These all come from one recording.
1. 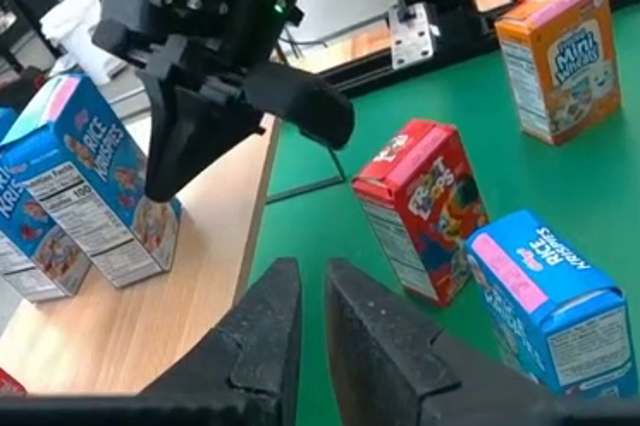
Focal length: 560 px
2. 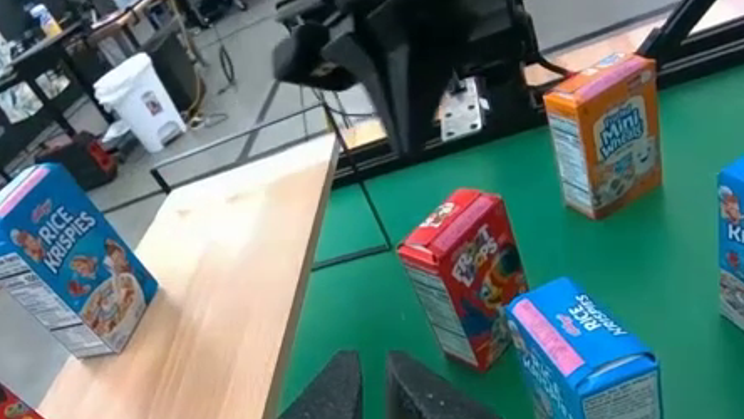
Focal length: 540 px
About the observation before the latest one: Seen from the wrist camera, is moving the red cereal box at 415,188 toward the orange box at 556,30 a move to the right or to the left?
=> Right.
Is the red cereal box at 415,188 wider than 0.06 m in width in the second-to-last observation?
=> Yep.
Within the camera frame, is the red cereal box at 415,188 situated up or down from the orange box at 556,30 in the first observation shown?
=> Down.
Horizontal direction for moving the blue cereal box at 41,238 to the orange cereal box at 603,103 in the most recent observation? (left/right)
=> Right.
